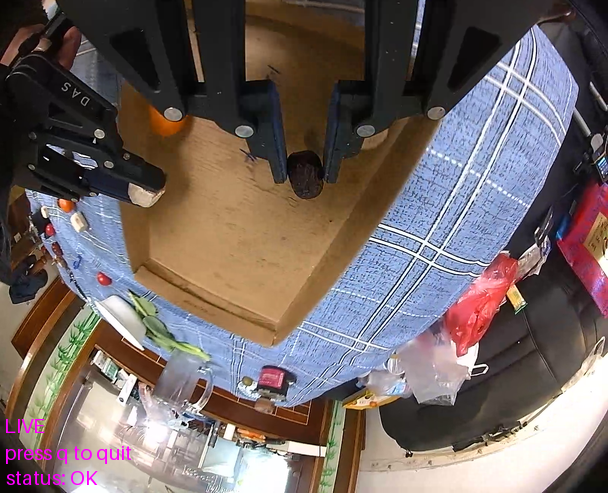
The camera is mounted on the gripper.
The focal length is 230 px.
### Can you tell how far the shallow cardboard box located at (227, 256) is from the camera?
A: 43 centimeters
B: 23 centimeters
B: 23 centimeters

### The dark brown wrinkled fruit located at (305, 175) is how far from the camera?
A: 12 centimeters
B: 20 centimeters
A: 12 centimeters

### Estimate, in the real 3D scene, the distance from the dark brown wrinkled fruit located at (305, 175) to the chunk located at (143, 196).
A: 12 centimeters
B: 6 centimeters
A: 12 centimeters

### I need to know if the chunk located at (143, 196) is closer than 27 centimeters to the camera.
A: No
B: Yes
B: Yes

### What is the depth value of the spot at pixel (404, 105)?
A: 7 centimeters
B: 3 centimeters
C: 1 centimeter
A: 7 centimeters

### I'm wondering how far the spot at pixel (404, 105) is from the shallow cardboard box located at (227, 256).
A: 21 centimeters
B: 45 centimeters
A: 21 centimeters

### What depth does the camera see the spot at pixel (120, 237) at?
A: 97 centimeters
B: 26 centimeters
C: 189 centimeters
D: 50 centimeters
B: 26 centimeters

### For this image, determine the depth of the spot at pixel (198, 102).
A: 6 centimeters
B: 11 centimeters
A: 6 centimeters

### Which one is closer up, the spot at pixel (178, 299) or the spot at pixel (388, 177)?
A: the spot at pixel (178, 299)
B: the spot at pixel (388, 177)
B: the spot at pixel (388, 177)

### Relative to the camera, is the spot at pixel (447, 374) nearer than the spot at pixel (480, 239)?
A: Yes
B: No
B: No

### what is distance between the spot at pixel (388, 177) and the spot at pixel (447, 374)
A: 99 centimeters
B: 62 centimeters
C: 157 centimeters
B: 62 centimeters

